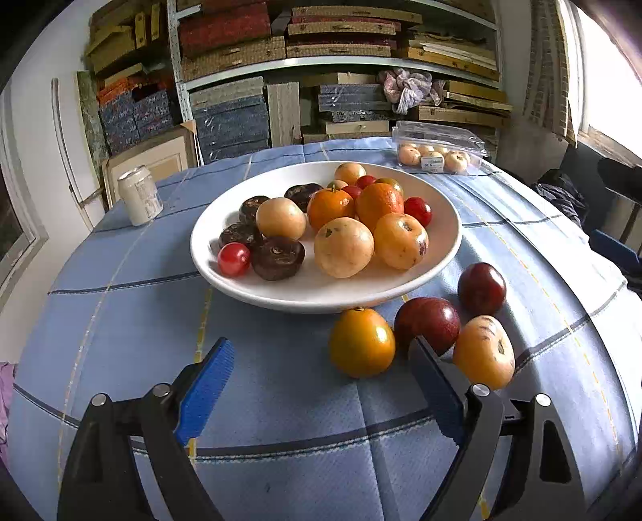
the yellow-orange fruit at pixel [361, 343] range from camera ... 121 millimeters
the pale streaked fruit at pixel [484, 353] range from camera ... 107 millimeters
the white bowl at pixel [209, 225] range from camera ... 230 millimeters
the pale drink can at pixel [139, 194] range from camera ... 290 millimeters
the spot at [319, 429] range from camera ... 117 millimeters
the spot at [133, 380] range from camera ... 135 millimeters
